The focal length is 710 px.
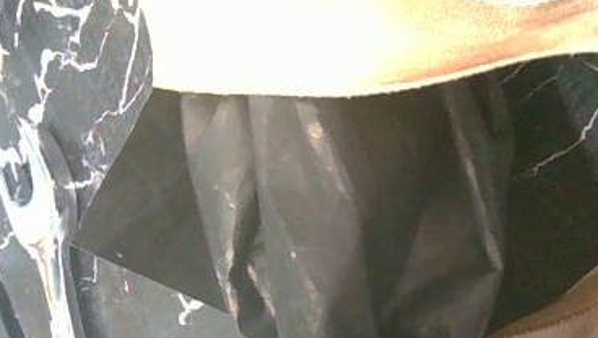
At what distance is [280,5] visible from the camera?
9.3 cm

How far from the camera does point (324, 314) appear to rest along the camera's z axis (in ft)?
0.24

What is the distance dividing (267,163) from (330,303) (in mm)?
19

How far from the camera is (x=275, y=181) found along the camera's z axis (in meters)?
0.08

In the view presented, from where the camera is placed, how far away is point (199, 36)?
0.326 feet

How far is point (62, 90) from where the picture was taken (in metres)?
0.25

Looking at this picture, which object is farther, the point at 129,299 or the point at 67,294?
the point at 67,294

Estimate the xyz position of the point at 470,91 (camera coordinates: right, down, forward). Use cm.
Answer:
(2.3, -1.0, 9.6)

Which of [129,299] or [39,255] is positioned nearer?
[129,299]

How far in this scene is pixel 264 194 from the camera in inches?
3.35

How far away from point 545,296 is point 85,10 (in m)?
0.17

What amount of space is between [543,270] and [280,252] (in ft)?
0.20

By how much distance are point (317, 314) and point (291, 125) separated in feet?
0.07

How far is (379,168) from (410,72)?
0.045 ft

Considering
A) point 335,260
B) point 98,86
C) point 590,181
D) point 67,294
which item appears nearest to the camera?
point 335,260

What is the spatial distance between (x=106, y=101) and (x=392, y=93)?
0.523 feet

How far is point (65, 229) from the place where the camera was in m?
0.26

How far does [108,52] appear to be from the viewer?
0.23 m

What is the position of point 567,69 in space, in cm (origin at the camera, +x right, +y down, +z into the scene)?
(4.5, -1.7, 11.5)

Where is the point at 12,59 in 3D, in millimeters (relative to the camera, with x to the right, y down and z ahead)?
(-102, -38, 277)

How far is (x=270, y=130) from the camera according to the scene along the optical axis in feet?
0.28

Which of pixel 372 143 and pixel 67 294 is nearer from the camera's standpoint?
pixel 372 143

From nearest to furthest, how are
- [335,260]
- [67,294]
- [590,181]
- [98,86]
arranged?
[335,260] → [590,181] → [98,86] → [67,294]
